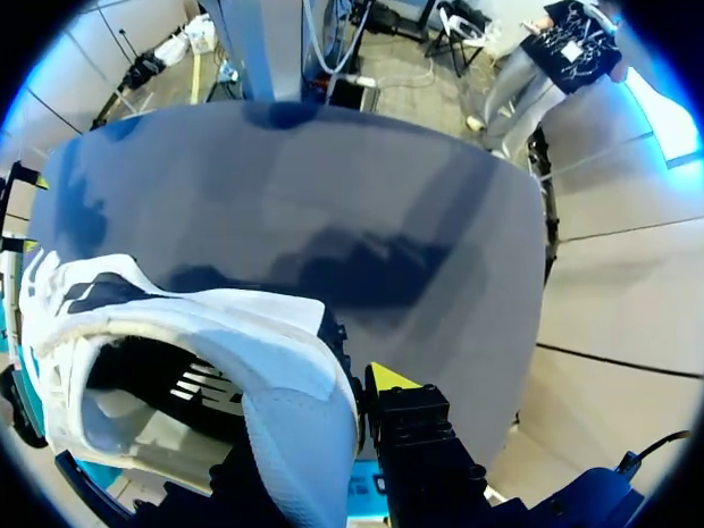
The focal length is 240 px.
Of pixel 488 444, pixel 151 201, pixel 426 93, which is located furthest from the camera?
pixel 426 93

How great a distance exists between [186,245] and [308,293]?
0.22m

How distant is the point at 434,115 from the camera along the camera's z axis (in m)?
1.31

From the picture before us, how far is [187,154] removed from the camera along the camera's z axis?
330mm

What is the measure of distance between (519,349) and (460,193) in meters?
0.35

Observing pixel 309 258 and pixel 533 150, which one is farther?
pixel 533 150

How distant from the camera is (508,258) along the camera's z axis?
408mm

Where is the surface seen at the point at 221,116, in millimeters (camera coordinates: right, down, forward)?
(-245, -284, 345)

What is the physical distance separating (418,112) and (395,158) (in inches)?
49.21

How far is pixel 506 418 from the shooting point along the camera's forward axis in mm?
386

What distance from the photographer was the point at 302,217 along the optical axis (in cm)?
35.2

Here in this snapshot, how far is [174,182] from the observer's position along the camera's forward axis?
322mm

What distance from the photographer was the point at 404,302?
0.36 metres

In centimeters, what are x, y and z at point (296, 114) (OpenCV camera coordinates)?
(-9.8, -27.2, 36.6)

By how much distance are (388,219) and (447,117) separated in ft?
4.78

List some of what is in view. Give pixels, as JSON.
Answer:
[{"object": "heel collar", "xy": [295, 426]}]

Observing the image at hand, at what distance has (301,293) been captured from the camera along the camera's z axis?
342 millimetres
